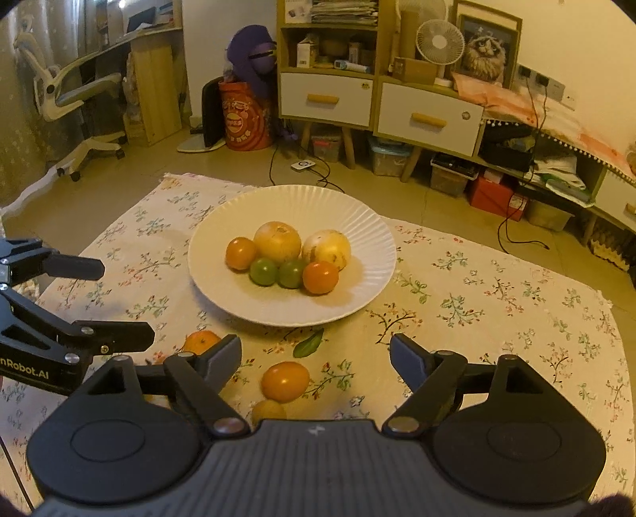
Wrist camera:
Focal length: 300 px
sensor-to-point column 112, row 164 distance: 1330 millimetres
estimated depth of point column 390, row 175: 1128 millimetres
depth at point column 245, row 366: 243 millimetres
deeper object, point column 406, row 182 vs point column 278, row 395: point column 406, row 182
lens-to-point column 209, row 65 distance: 1275 millimetres
camera depth of point column 99, row 88: 1059 millimetres
dist point column 390, row 175 to point column 406, row 182: 69 millimetres
